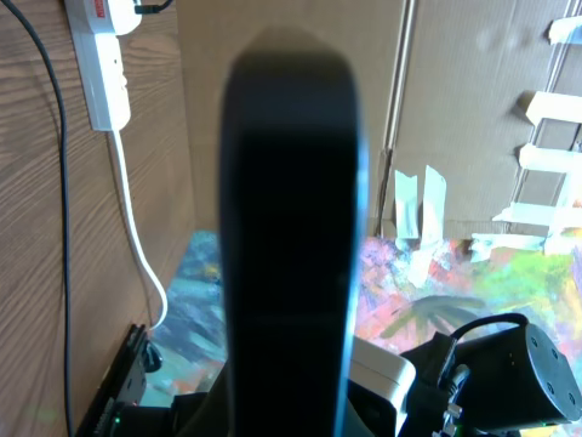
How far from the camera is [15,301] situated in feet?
1.036

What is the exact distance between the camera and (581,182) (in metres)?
0.913

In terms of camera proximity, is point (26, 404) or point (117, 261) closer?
point (26, 404)

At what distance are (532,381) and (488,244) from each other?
85.3 centimetres

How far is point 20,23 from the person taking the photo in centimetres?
31.2

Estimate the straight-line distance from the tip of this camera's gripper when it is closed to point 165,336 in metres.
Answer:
1.096

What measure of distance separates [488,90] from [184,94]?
624 mm

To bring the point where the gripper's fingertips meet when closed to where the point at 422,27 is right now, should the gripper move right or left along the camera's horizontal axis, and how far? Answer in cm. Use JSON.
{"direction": "right", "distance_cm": 25.5}

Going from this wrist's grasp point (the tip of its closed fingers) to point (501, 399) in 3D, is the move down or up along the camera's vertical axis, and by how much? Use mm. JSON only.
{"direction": "down", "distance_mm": 71}

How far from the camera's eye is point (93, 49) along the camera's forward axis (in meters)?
0.388

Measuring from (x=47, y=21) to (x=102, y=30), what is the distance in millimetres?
46

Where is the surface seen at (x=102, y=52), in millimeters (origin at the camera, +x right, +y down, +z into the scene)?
(-194, -171, 400)

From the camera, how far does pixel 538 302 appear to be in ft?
3.559

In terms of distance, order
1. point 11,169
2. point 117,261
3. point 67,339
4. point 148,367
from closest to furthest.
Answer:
point 11,169 < point 67,339 < point 117,261 < point 148,367

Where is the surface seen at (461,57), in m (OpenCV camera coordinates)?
(0.337, -0.318, 0.782)

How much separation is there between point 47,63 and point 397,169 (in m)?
0.716

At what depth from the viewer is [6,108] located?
0.300m

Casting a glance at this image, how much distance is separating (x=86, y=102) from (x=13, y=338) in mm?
244

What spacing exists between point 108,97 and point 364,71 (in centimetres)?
53.6

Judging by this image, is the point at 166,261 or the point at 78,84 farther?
the point at 166,261

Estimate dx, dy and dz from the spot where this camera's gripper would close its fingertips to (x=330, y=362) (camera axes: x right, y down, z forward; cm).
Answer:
(0.9, -1.2, -3.6)

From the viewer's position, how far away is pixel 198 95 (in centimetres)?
81.8

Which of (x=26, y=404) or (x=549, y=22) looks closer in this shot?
(x=26, y=404)

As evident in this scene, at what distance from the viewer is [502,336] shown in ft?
0.785

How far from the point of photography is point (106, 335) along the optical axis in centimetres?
48.2

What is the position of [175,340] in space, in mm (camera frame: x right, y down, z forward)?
(-327, 343, 1102)

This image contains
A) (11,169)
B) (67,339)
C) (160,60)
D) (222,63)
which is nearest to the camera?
(11,169)
